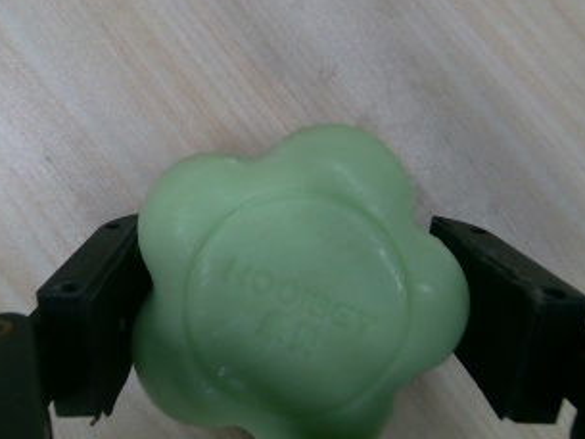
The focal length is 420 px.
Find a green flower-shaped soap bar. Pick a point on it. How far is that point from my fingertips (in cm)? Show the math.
Where the fingertips would meet: pixel (279, 233), depth ≈ 11.2 cm
Green flower-shaped soap bar: pixel (305, 309), depth ≈ 6.1 cm
Ahead = object depth − fingertip depth = 6.1 − 11.2 = -5.1 cm
Right of the fingertips ≈ 0.0 cm
Down from the fingertips ≈ 0.8 cm
Distance = √(ahead² + right² + down²) = √((-5.1)² + 0.0² + 0.8²) = 5.2 cm
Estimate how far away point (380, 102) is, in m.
0.106
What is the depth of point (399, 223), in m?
0.064
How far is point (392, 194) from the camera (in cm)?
6.4
